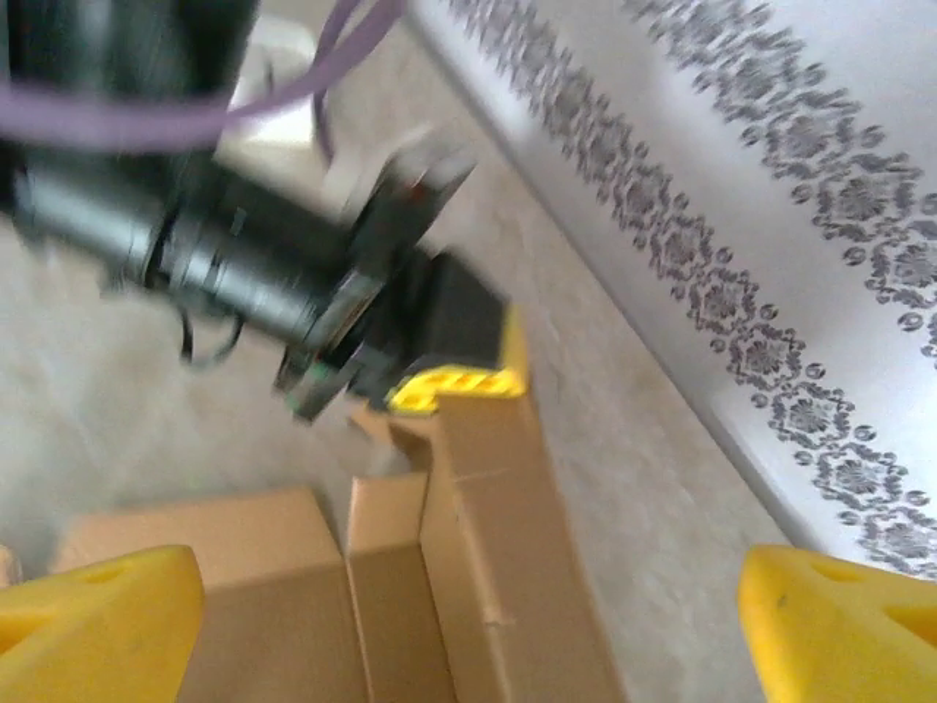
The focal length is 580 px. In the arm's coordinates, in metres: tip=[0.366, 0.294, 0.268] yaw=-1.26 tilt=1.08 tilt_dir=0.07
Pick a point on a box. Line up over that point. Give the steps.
Box: at (293, 586)
Spot straight below the gripper: (256, 682)
Error right in the image ≈ 0.011 m
Error up in the image ≈ 0.047 m
Image right, in the arm's axes = (cos(yaw), sin(yaw)) = (cos(-1.26), sin(-1.26)) = (0.306, -0.952)
Image up, in the arm's axes = (-sin(yaw), cos(yaw)) = (0.952, 0.306)
Move = error right * image right + error up * image up = 0.011 * (0.306, -0.952) + 0.047 * (0.952, 0.306) = (0.048, 0.004) m
Goal = tip + move = (0.366, 0.294) + (0.048, 0.004) = (0.414, 0.298) m
Distance to move = sqrt(0.048^2 + 0.004^2) = 0.048 m
Lined up before moving (within 0.02 m)? 0.048 >= 0.02, so no
